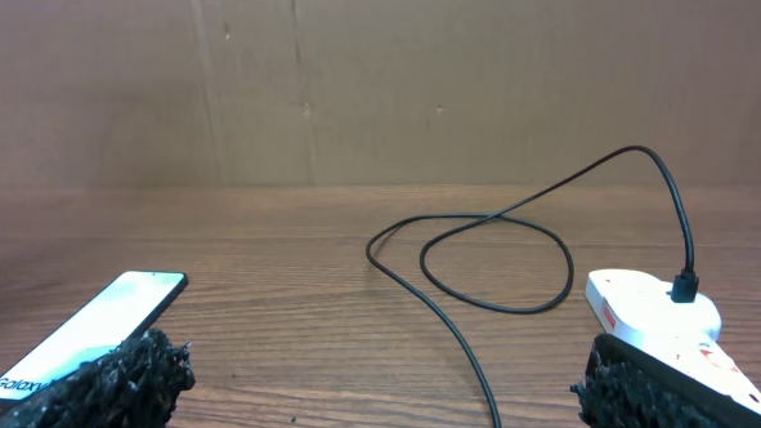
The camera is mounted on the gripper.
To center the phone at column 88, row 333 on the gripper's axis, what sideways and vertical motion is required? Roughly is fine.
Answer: left by 260 mm / down by 182 mm
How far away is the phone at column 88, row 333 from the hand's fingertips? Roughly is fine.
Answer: about 378 mm
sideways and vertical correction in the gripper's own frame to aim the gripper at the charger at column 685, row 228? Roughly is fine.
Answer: right by 207 mm / down by 66 mm
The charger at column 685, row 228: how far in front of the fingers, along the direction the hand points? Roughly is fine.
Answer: about 184 mm
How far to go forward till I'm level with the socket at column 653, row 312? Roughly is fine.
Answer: about 158 mm
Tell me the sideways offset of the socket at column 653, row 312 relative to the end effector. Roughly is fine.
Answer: right by 183 mm
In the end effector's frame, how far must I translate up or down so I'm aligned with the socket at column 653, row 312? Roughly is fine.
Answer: down by 118 mm
